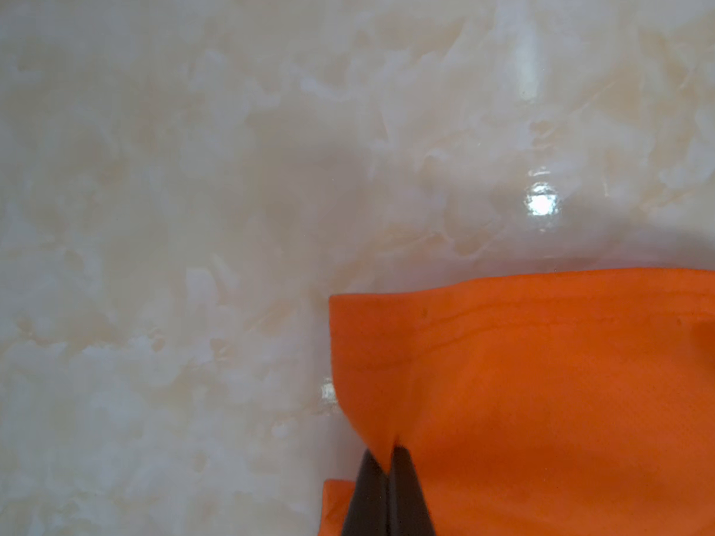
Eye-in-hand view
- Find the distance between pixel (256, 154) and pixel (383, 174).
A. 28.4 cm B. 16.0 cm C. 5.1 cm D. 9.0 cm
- C. 5.1 cm
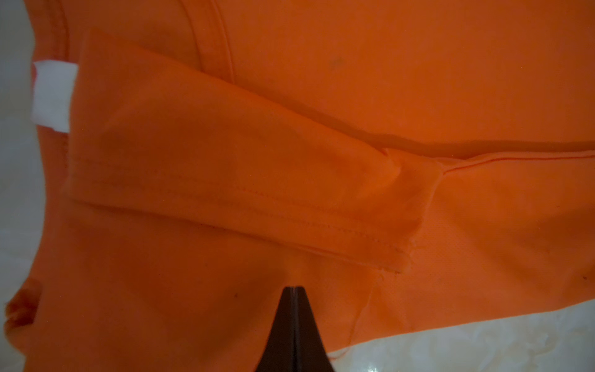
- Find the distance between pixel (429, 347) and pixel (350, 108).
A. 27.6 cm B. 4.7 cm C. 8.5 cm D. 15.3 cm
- D. 15.3 cm
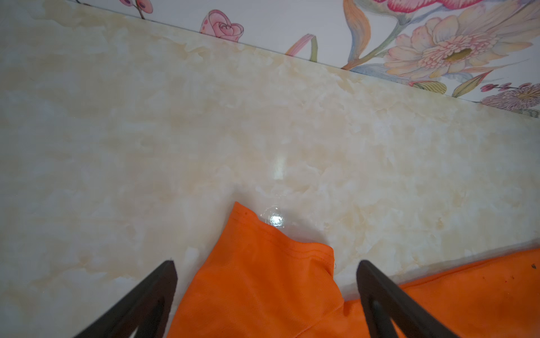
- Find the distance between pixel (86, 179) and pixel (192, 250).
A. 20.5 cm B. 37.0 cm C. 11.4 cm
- C. 11.4 cm
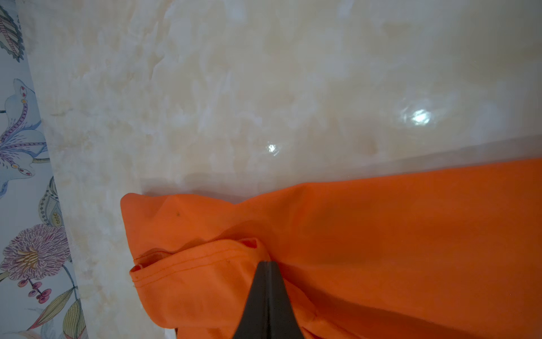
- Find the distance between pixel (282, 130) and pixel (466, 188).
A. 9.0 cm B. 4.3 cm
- A. 9.0 cm
